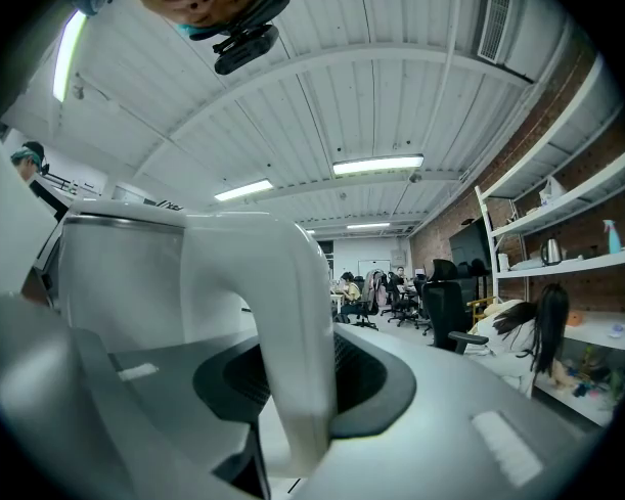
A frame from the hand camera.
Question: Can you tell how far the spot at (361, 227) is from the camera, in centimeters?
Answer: 447.3 cm

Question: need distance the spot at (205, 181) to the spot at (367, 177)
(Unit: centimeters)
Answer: 309.7 cm

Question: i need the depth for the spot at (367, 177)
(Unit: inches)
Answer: 98.0 in

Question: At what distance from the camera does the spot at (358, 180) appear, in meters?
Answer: 2.528 m

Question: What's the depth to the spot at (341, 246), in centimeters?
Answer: 490.0 cm

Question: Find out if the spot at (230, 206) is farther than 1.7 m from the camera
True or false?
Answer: true

